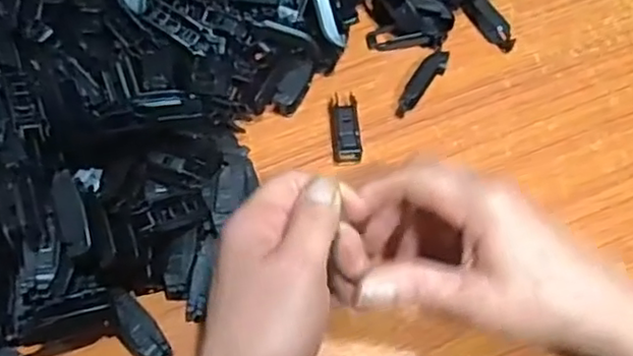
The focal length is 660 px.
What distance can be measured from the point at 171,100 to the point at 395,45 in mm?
172

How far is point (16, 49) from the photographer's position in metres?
0.38

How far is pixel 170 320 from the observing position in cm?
37.5

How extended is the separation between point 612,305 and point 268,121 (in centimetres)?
23.7

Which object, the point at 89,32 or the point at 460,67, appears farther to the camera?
the point at 460,67

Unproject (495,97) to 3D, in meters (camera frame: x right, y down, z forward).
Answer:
(0.122, -0.055, 0.449)

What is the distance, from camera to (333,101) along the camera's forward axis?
1.452ft

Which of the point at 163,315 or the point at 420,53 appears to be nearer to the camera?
the point at 163,315

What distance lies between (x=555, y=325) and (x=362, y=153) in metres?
0.17

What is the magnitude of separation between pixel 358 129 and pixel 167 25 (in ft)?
0.45

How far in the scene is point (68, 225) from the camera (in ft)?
1.14

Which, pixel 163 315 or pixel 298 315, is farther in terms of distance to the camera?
pixel 163 315

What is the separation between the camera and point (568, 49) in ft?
1.53

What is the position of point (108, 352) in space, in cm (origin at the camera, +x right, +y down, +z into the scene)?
(-11.6, 9.8, 36.6)

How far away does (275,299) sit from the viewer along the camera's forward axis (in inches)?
11.20

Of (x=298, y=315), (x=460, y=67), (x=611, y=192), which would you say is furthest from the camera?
(x=460, y=67)

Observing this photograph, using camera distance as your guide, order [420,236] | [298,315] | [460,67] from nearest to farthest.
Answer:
1. [298,315]
2. [420,236]
3. [460,67]

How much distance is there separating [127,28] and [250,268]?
19.3 cm

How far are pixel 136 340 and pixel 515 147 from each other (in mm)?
263

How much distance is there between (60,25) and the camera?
401 millimetres

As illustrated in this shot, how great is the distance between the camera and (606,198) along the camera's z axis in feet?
1.35

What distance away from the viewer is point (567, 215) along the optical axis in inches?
16.02

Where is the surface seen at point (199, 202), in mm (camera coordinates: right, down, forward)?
(-68, 15, 382)
